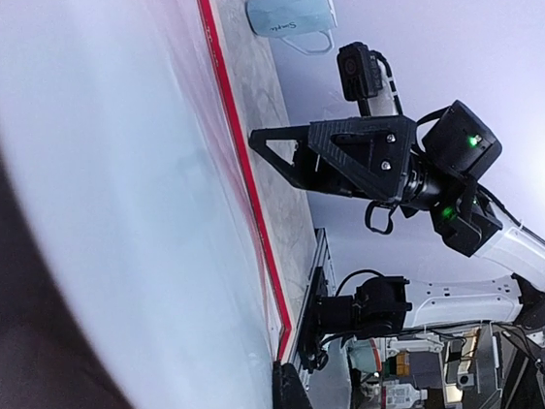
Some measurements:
Distance of pixel (x=197, y=137) from the lens?

248 mm

Distance of pixel (x=345, y=305) from the lens?

512 mm

Distance of pixel (x=180, y=235) from the lens?

213 mm

Distance of pixel (x=92, y=214) from the lens?

145 mm

Distance of pixel (x=473, y=78) from the lens?

513 mm

Distance of pixel (x=538, y=358) from the lens?

557 mm

Let me know the depth of pixel (x=42, y=143).

120 mm

How far apart, point to point, are pixel (x=92, y=214) and pixel (x=538, y=358)?

874 mm

